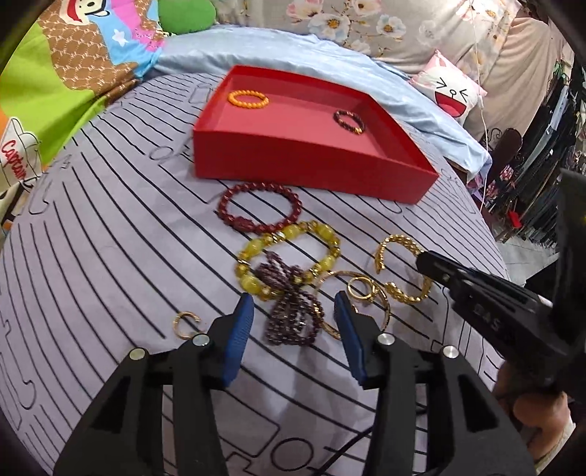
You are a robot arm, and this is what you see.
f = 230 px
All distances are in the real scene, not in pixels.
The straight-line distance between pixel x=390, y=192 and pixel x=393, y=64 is 130.1 centimeters.
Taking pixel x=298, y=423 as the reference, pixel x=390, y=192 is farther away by 11.8 centimeters.
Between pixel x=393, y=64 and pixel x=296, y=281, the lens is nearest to pixel x=296, y=281.
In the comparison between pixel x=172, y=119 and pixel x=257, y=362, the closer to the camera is pixel x=257, y=362.
